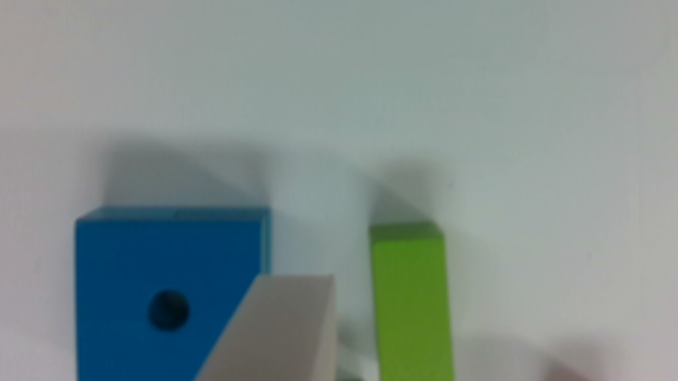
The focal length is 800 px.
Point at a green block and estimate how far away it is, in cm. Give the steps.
Pixel: (408, 250)
Edge pixels: (377, 309), (448, 304)
Size in pixels = √((448 - 377)² + (309 - 304)²) = 71 px
Actual size ≈ 2.7 cm
Depth = focal length × actual size / size in pixels = 800 × 2.7 / 71 = 30.4 cm
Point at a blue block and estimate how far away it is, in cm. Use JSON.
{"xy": [164, 274], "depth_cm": 30.7}
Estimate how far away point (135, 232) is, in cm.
30.6
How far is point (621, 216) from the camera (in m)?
0.334
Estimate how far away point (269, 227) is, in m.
0.330
